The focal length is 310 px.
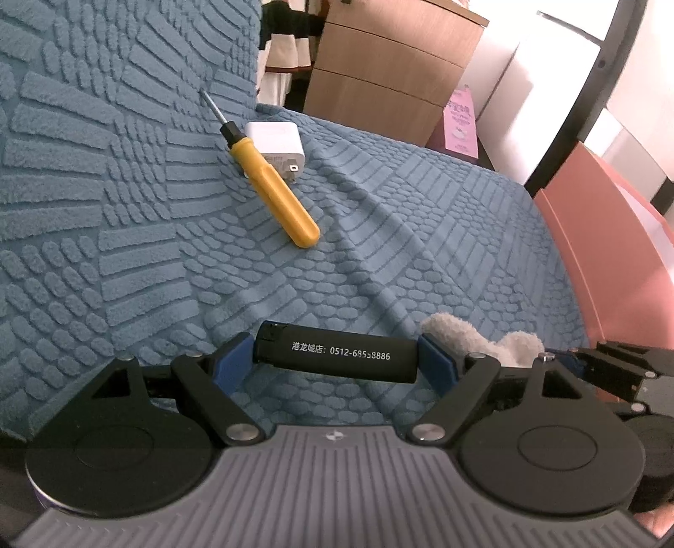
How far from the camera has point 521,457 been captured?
45 millimetres

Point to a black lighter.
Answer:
[337, 358]

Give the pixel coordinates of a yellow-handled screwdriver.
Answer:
(277, 198)

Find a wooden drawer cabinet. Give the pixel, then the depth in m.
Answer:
(391, 67), 0.734 m

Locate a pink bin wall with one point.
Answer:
(611,253)

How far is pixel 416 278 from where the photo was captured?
231 millimetres

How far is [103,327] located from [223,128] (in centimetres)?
16.0

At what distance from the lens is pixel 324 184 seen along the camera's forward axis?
269 millimetres

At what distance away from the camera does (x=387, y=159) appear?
318 millimetres

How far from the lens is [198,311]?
16.9 cm

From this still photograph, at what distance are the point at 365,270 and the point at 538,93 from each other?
110.2cm

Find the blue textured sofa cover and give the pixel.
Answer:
[421,220]

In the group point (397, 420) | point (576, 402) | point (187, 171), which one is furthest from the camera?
point (187, 171)

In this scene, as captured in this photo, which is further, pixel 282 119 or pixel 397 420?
pixel 282 119

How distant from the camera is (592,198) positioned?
0.26m

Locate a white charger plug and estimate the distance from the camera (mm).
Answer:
[276,141], 247 mm

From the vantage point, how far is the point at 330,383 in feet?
0.56

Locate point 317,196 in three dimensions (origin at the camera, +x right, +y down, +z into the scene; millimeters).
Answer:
(-15, -55, 254)

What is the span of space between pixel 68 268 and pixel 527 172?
44.75 inches

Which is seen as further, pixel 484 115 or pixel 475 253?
pixel 484 115

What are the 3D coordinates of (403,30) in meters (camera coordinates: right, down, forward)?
(0.175, -0.607, 0.639)

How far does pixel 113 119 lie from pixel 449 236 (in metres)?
0.27

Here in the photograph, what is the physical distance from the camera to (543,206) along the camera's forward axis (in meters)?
0.34
